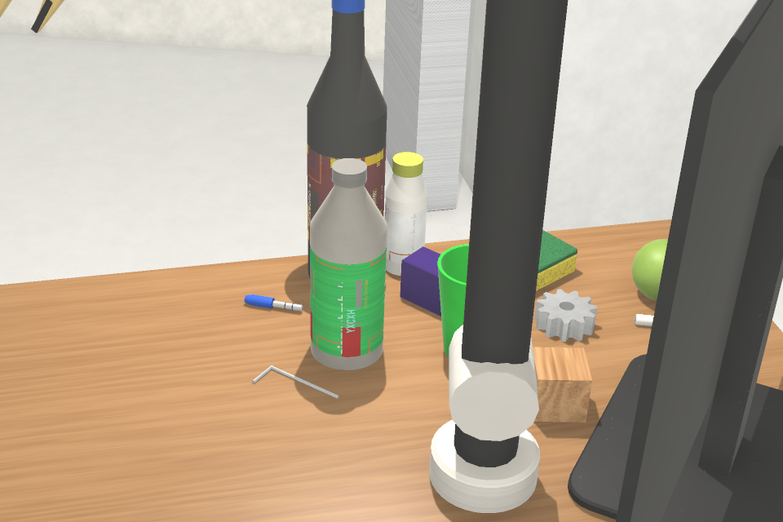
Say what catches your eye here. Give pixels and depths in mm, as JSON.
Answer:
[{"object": "block", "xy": [562, 384], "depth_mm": 1003}]

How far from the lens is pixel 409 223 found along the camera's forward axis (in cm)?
117.9

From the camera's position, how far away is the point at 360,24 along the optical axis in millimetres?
1062

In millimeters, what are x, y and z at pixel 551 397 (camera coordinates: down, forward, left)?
(117, 1011, -137)

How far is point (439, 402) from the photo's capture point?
1.043 m

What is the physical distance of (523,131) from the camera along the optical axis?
2.514ft

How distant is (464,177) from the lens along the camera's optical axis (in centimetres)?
295.3

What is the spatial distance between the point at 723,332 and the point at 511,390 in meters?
0.162

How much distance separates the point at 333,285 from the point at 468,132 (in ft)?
6.218

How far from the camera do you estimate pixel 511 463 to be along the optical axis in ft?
3.042

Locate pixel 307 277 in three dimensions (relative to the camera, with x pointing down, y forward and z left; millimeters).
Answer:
(17, 1204, 85)

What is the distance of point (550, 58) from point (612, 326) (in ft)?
1.513

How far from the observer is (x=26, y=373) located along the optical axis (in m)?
1.059

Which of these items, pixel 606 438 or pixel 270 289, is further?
pixel 270 289

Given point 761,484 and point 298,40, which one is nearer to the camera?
point 761,484

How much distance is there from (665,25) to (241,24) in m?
1.506

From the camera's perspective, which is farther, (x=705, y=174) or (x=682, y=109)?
(x=682, y=109)

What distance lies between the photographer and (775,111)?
787 millimetres
